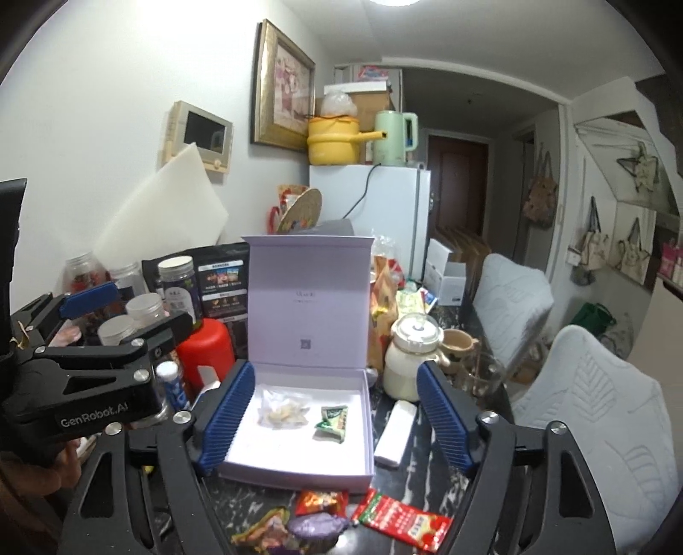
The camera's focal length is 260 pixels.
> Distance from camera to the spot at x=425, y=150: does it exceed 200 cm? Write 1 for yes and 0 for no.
1
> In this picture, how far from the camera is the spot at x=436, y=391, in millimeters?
The depth is 107 mm.
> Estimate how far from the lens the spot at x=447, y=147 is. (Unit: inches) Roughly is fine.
That's 125 in.
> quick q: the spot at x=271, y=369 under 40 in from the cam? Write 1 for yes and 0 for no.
1
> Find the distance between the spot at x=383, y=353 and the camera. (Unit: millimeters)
About 478 mm from the camera.
